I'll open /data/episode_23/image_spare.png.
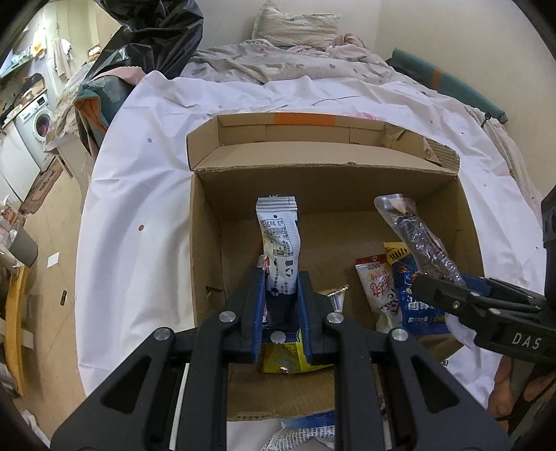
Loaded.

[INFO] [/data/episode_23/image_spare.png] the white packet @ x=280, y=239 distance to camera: 114 millimeters
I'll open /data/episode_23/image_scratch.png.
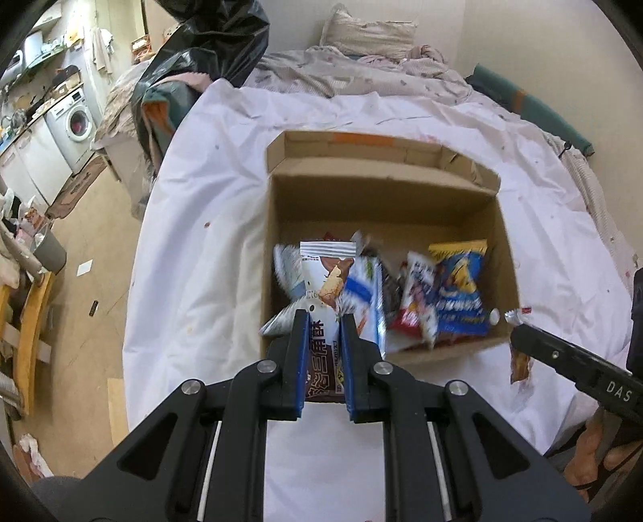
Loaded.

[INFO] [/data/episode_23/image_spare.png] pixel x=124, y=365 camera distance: 45 millimeters
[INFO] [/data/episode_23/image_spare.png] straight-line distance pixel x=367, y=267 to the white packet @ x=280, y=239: 151 millimeters
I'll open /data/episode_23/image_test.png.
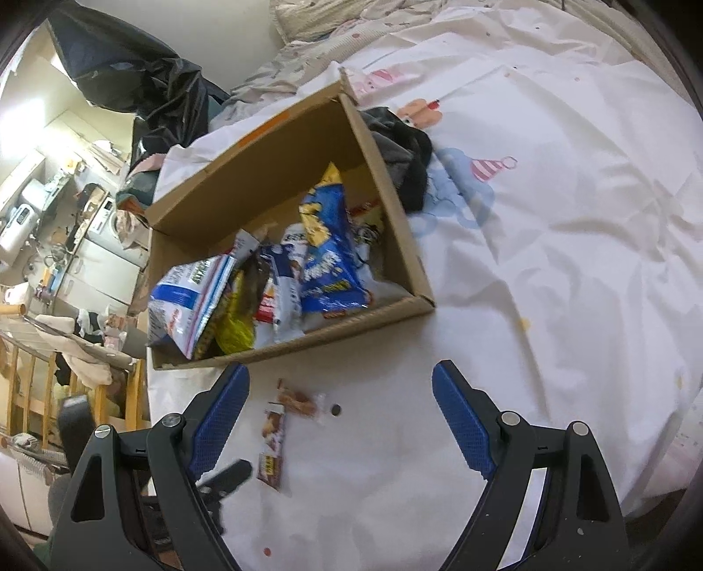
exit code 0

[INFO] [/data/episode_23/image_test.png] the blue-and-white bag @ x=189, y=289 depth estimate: 220 millimeters
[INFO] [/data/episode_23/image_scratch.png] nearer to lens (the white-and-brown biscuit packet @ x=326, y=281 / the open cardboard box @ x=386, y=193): the white-and-brown biscuit packet
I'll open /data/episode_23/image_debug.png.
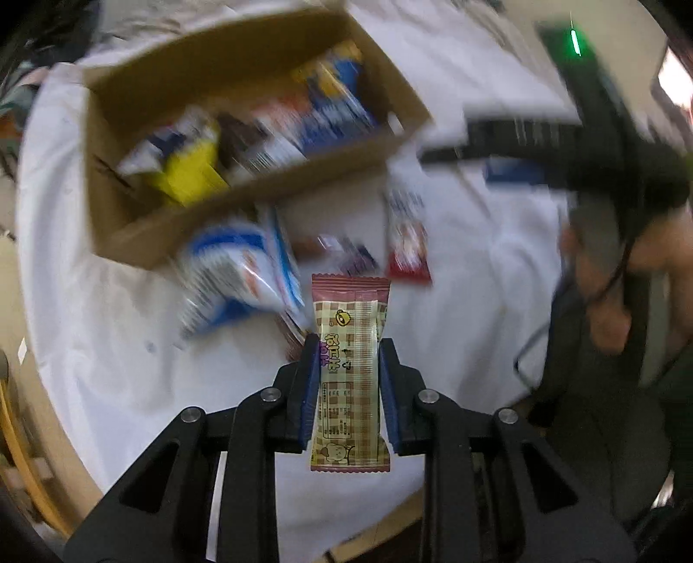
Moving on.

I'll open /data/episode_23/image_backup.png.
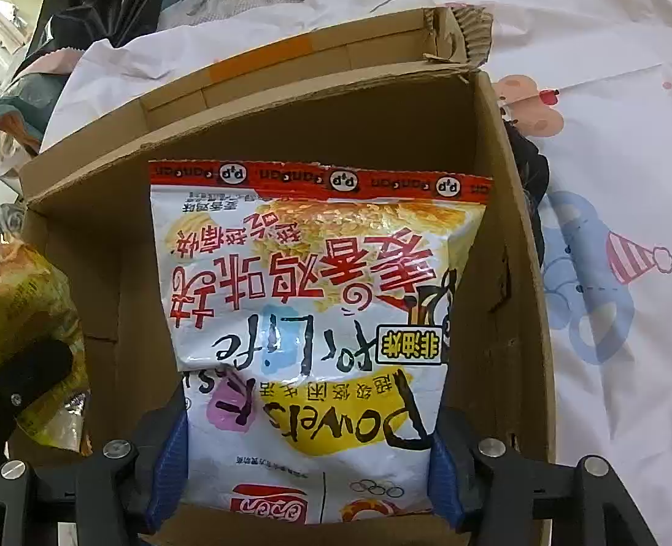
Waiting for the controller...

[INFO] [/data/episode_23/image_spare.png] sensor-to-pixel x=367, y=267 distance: 221 millimeters
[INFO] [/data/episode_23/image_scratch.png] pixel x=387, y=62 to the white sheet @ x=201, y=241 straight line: 1436 millimeters
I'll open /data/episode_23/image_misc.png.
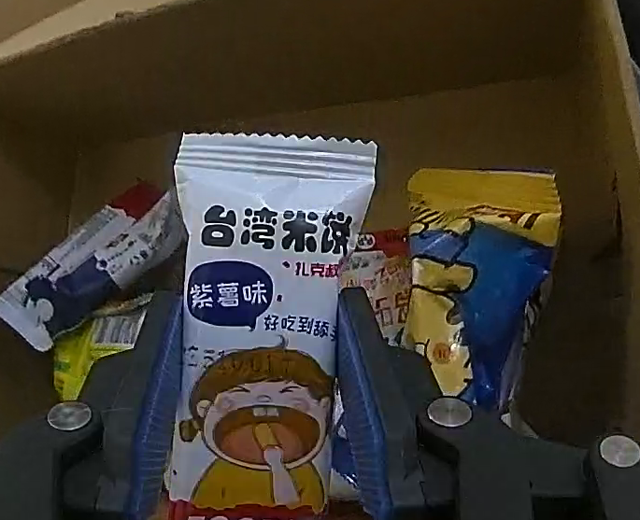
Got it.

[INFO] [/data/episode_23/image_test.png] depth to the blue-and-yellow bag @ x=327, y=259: 185 millimeters
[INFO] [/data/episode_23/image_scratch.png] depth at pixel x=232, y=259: 335 millimeters
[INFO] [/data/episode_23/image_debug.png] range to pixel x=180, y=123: 200 millimeters
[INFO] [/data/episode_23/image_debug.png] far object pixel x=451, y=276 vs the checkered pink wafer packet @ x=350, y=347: pixel x=451, y=276
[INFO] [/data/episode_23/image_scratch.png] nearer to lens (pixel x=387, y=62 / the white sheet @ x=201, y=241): the white sheet @ x=201, y=241
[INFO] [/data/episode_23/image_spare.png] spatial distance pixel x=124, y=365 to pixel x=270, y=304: 82 millimeters
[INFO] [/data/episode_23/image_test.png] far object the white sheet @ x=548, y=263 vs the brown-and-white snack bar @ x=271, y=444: the brown-and-white snack bar
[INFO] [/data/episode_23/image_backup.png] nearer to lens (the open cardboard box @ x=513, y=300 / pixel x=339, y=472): pixel x=339, y=472
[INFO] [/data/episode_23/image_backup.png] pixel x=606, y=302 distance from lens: 185 millimeters
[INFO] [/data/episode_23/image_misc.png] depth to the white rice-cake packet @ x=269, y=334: 114 millimeters
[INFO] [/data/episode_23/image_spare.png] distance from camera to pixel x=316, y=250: 237 millimeters
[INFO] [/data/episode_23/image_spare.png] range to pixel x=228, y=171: 151 millimeters
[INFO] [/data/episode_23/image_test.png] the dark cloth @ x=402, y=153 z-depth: 249 millimeters
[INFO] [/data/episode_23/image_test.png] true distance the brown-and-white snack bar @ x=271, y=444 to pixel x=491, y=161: 353 millimeters
